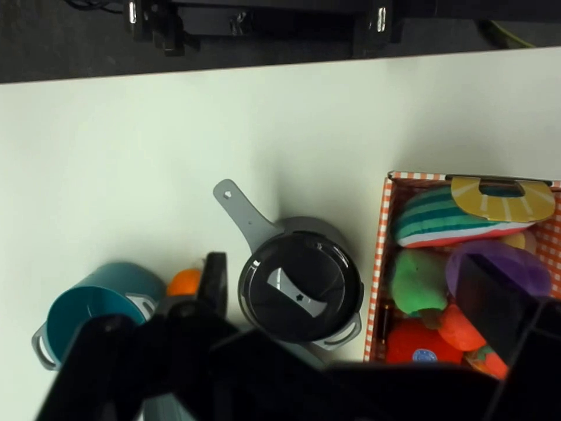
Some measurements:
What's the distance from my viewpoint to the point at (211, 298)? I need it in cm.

12.3 cm.

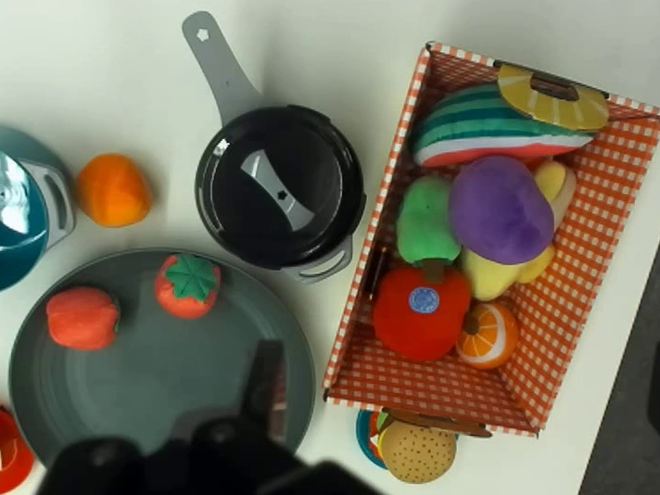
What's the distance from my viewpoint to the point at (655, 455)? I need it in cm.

160.8 cm.

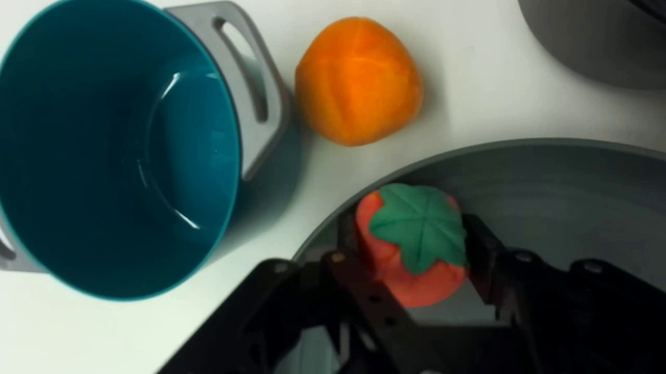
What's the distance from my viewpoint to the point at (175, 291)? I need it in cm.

24.0 cm.

